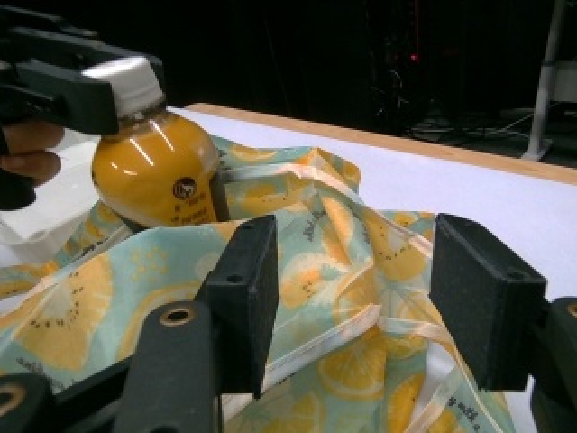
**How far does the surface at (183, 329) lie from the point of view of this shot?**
Somewhere near 6.5 centimetres.

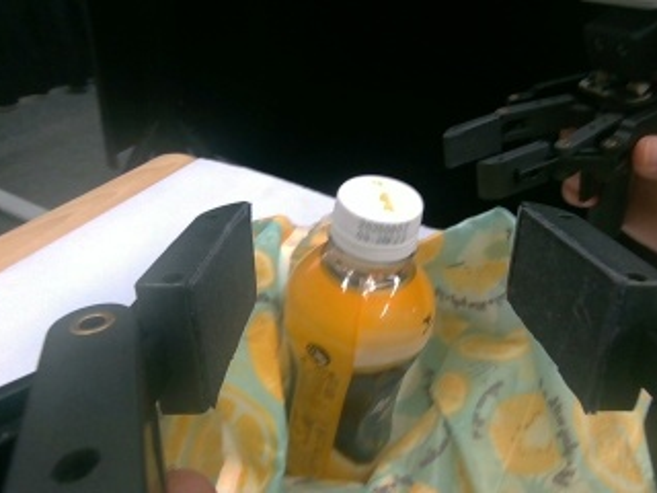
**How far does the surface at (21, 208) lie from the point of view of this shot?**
Somewhere near 145.1 centimetres.

